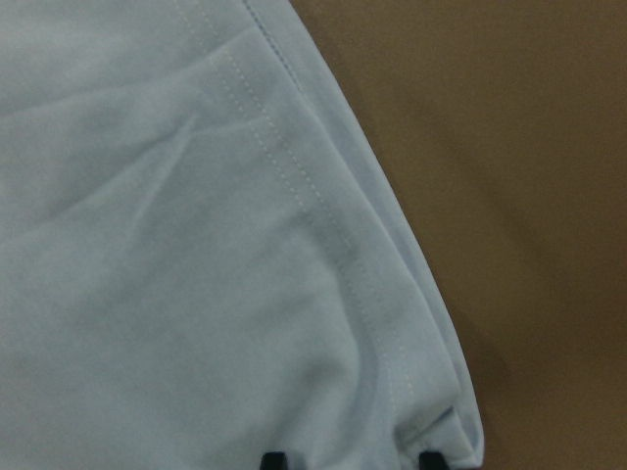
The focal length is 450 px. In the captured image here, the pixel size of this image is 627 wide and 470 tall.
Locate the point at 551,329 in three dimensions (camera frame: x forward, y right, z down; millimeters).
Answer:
(149, 78, 32)

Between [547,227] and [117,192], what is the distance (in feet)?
0.475

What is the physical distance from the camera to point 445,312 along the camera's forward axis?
0.148 meters

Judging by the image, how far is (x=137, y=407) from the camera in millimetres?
148

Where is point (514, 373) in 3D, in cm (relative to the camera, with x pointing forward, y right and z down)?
(14.8, 6.6, 4.6)

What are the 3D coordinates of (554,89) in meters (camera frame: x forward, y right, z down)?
(0.154, 0.082, -0.049)

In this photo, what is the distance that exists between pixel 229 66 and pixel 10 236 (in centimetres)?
9.4

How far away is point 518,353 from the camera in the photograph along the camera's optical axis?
149mm

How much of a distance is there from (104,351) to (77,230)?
1.63 inches

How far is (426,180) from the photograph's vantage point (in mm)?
153

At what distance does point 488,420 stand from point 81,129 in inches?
6.54

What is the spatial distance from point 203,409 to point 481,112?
0.445 feet

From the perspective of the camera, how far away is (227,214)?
0.502ft

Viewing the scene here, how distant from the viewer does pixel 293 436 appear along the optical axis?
14.3 cm

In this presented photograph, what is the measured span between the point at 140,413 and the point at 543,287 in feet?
0.455

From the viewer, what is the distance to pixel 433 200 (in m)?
0.152

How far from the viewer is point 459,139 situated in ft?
0.504

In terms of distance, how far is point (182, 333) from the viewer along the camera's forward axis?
0.492 feet
